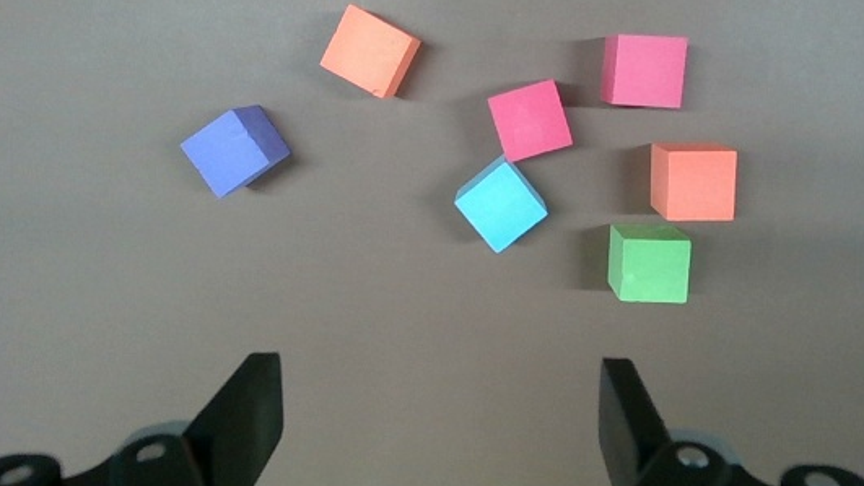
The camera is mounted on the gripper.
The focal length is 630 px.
**Question:** Rotating the picture 90 degrees counterclockwise, which would sit farther left, the orange block near [368, 54] or the green block near [650, 254]?
**Answer:** the orange block

**Question:** Looking from the camera, on which side of the green block near [650, 254] would you find the orange block near [368, 54], left or right?
**Answer:** left

**Question:** If an outpainting tool extended the scene outward past the orange block near [368, 54], away from the green block near [650, 254], which border would grow, left or right?
**Answer:** left

